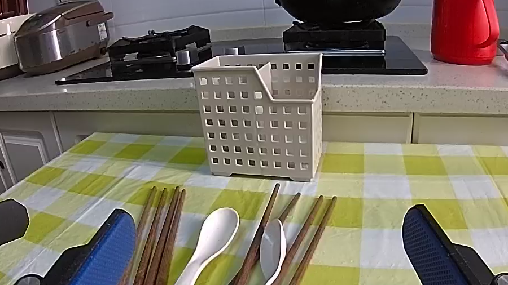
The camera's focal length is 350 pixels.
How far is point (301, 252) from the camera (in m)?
0.308
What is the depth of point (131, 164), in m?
0.510
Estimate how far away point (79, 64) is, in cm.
100.5
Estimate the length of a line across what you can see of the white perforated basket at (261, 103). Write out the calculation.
Real size: about 16.3 cm
Opposite edges: (256, 55), (257, 175)
Apparent size = sqrt((257 - 256)^2 + (175 - 55)^2) = 120 px
